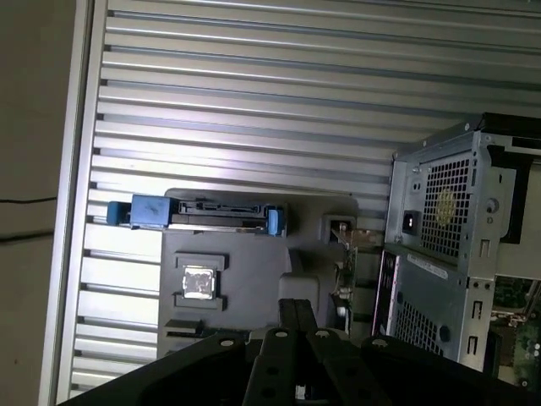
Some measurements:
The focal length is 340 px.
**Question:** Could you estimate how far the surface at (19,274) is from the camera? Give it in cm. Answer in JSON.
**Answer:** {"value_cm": 125.2}

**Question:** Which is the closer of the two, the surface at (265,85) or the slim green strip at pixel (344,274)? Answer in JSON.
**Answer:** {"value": "slim green strip at pixel (344,274)"}

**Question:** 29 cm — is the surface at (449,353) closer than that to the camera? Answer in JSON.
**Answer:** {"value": true}

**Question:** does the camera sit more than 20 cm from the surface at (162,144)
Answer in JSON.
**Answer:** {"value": true}

